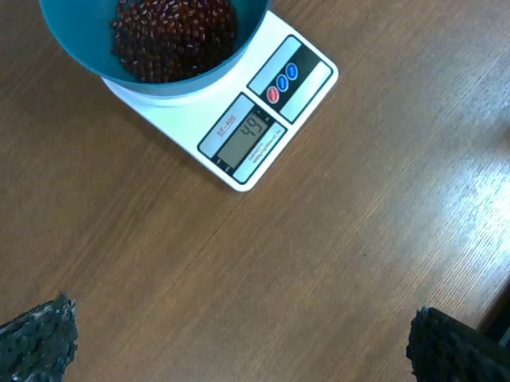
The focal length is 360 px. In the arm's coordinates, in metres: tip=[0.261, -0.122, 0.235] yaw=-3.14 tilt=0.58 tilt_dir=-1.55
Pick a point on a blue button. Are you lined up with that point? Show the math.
Blue button: at (291, 69)
Where the gripper would land: (248, 263)
Offset right in the image ≈ 0.037 m
Offset up in the image ≈ 0.181 m
Image right, in the arm's axes = (cos(yaw), sin(yaw)) = (cos(-3.14), sin(-3.14)) = (-1.000, -0.002)
Image up, in the arm's axes = (-sin(yaw), cos(yaw)) = (0.002, -1.000)
Move = offset right * image right + offset up * image up = 0.037 * (-1.000, -0.002) + 0.181 * (0.002, -1.000) = (-0.037, -0.181) m
Goal = tip + move = (0.261, -0.122) + (-0.037, -0.181) = (0.224, -0.303) m
Length of the move = sqrt((-0.037)^2 + (-0.181)^2) = 0.185 m
Lined up (within 0.02 m)? 0.185 >= 0.02, so no
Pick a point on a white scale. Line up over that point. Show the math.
White scale: at (234, 121)
Where the gripper would land: (248, 263)
Offset right in the image ≈ -0.015 m
Offset up in the image ≈ 0.129 m
Image right, in the arm's axes = (cos(yaw), sin(yaw)) = (cos(-3.14), sin(-3.14)) = (-1.000, -0.002)
Image up, in the arm's axes = (-sin(yaw), cos(yaw)) = (0.002, -1.000)
Move = offset right * image right + offset up * image up = -0.015 * (-1.000, -0.002) + 0.129 * (0.002, -1.000) = (0.015, -0.129) m
Goal = tip + move = (0.261, -0.122) + (0.015, -0.129) = (0.276, -0.251) m
Length of the move = sqrt(0.015^2 + (-0.129)^2) = 0.130 m
Lined up before the move (within 0.02 m)? 0.130 >= 0.02, so no
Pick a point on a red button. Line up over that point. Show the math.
Red button: at (274, 95)
Where the gripper would land: (248, 263)
Offset right in the image ≈ 0.022 m
Offset up in the image ≈ 0.156 m
Image right, in the arm's axes = (cos(yaw), sin(yaw)) = (cos(-3.14), sin(-3.14)) = (-1.000, -0.002)
Image up, in the arm's axes = (-sin(yaw), cos(yaw)) = (0.002, -1.000)
Move = offset right * image right + offset up * image up = 0.022 * (-1.000, -0.002) + 0.156 * (0.002, -1.000) = (-0.022, -0.156) m
Goal = tip + move = (0.261, -0.122) + (-0.022, -0.156) = (0.239, -0.278) m
Length of the move = sqrt((-0.022)^2 + (-0.156)^2) = 0.158 m
Lined up before the move (within 0.02 m)? 0.158 >= 0.02, so no
